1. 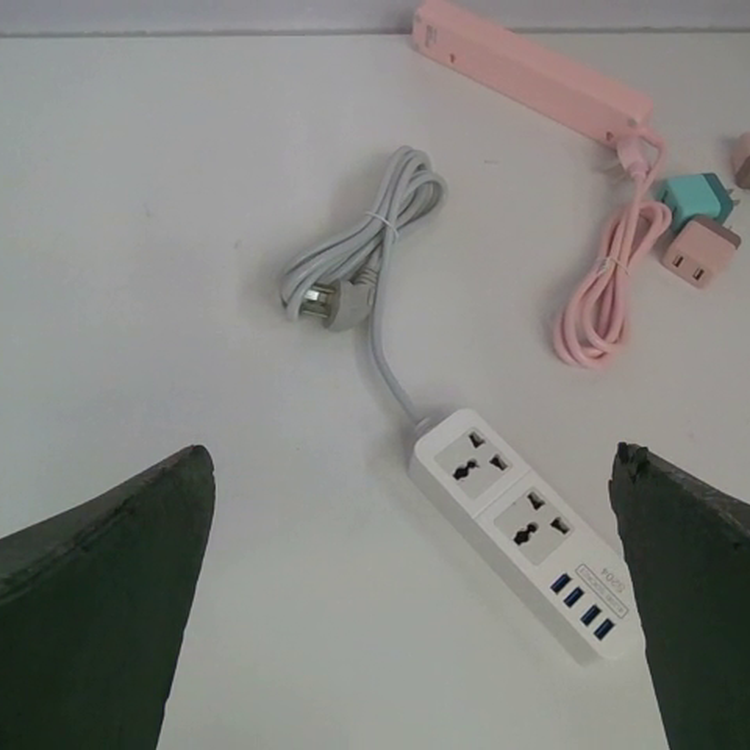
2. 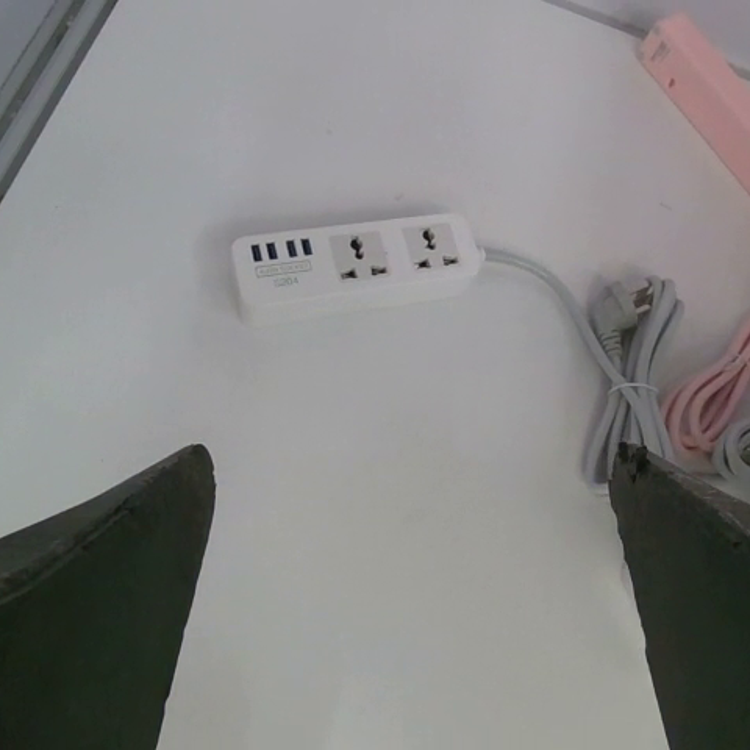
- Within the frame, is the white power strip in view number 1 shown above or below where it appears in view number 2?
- below
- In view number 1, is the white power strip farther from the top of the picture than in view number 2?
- yes
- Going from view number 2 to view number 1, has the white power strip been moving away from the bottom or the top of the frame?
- the top
